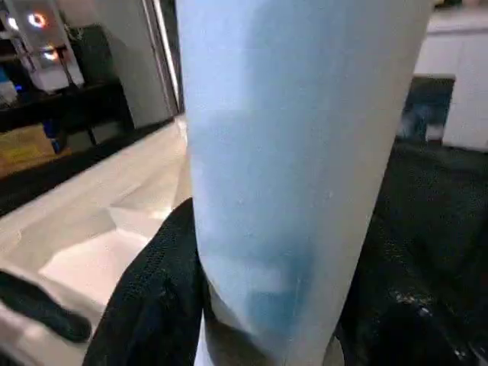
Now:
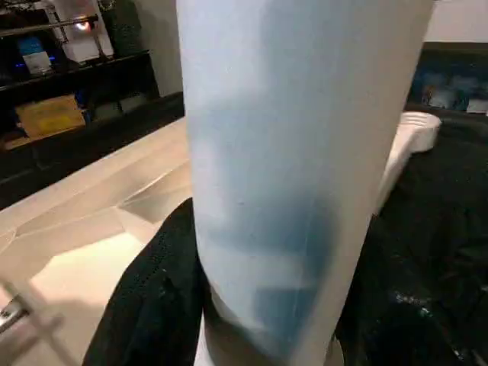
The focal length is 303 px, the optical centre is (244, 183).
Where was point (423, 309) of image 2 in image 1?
on the gripper
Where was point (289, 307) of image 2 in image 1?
moved
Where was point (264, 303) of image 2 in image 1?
moved
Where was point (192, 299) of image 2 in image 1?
on the gripper
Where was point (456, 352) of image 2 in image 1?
on the gripper
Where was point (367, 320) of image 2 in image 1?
on the gripper
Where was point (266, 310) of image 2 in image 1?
moved
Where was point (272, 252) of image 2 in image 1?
moved
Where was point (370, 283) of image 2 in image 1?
on the gripper
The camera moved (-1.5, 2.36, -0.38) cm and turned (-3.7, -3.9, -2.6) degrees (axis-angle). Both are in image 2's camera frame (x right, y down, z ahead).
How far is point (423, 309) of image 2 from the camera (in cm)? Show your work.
Same point in image 1: it moves with the camera, so can't triangulate
Depth ≈ 5.5 cm
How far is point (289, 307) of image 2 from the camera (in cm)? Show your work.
Same point in image 1: it moved, so can't triangulate
Depth ≈ 6.4 cm
